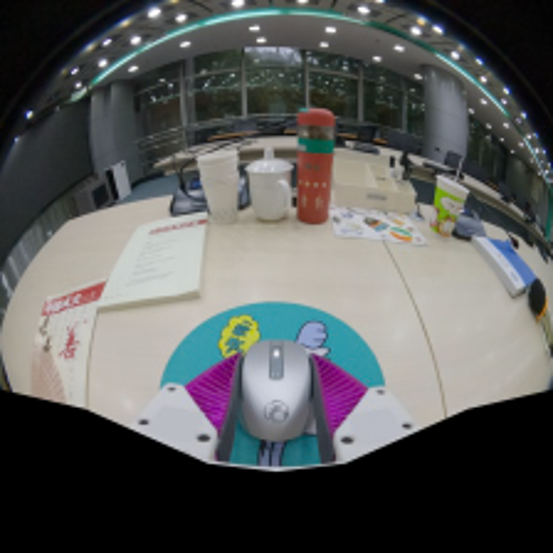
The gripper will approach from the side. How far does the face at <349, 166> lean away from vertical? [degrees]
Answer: Approximately 62°.
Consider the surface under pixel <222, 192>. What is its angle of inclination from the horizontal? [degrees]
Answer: Approximately 86°.
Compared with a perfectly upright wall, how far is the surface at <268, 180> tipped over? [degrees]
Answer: Approximately 0°.
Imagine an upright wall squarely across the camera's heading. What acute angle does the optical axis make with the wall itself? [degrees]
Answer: Approximately 48°.
